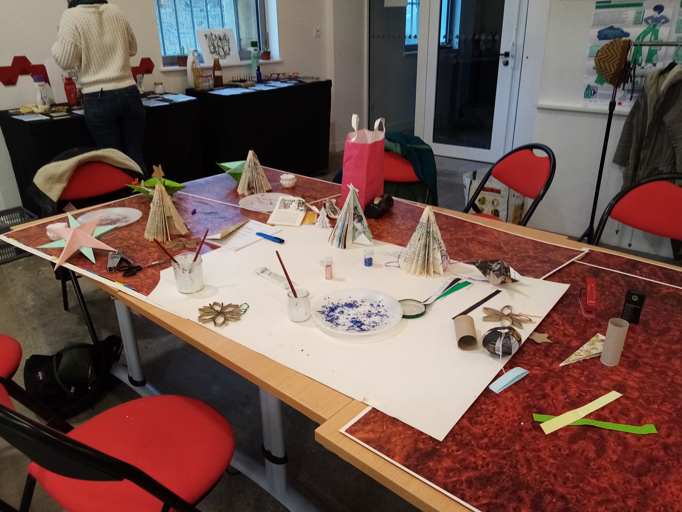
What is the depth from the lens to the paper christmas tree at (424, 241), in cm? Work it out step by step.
Edges: (427, 205), (427, 276)
Real size parallel to the image plane ~ 20.9 cm
Apparent size = 276 - 205 = 71 px
Focal length ~ 510 px
Depth = focal length * real size / apparent size = 510 * 20.9 / 71 = 150.1 cm
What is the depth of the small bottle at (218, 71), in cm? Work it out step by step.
Edges: (216, 58), (218, 87)
Real size parallel to the image plane ~ 25.1 cm
Apparent size = sqrt((218 - 216)**2 + (87 - 58)**2) = 29 px
Depth = focal length * real size / apparent size = 510 * 25.1 / 29 = 441.4 cm
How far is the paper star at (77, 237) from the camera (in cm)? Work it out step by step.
Edges: (38, 247), (117, 225)
Real size parallel to the image plane ~ 27.4 cm
Apparent size = sqrt((117 - 38)**2 + (247 - 225)**2) = 82 px
Depth = focal length * real size / apparent size = 510 * 27.4 / 82 = 170.4 cm
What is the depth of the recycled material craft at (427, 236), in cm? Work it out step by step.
Edges: (427, 205), (427, 276)
Real size parallel to the image plane ~ 21.0 cm
Apparent size = 276 - 205 = 71 px
Depth = focal length * real size / apparent size = 510 * 21.0 / 71 = 150.8 cm
